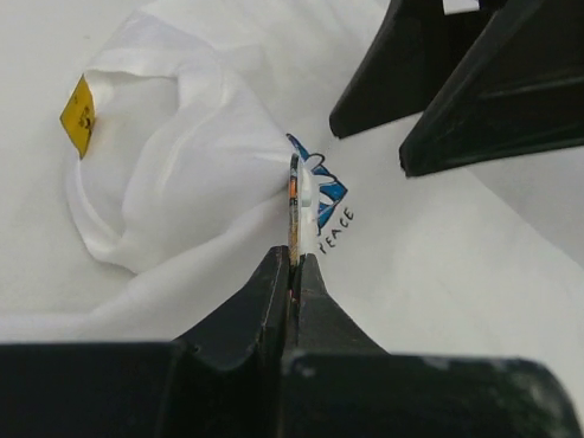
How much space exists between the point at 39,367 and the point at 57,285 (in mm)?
271

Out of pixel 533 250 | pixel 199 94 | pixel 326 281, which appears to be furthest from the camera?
pixel 533 250

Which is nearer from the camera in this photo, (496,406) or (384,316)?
(496,406)

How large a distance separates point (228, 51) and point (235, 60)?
0.011 m

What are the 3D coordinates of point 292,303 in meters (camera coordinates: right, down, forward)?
(0.000, 0.018, 0.100)

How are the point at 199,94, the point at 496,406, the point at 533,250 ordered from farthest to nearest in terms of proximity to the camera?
the point at 533,250, the point at 199,94, the point at 496,406

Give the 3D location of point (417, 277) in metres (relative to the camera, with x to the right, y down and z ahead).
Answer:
(0.100, 0.047, 0.369)

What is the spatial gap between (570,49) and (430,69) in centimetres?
8.7

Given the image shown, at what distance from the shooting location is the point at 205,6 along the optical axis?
1.351 ft

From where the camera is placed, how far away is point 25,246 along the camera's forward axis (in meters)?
0.278

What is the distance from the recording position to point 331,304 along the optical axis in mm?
98

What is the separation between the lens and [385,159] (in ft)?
1.349

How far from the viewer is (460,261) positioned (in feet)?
1.282

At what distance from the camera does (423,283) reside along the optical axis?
368 millimetres

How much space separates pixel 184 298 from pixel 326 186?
0.191 meters

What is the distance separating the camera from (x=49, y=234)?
0.934 ft

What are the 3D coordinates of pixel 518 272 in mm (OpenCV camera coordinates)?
(202, 48, 408)

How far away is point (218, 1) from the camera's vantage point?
42.0 centimetres

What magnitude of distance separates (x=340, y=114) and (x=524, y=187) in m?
0.305

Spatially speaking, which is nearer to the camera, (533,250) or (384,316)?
(384,316)

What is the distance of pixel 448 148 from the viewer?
0.553ft

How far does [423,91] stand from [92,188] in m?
0.185
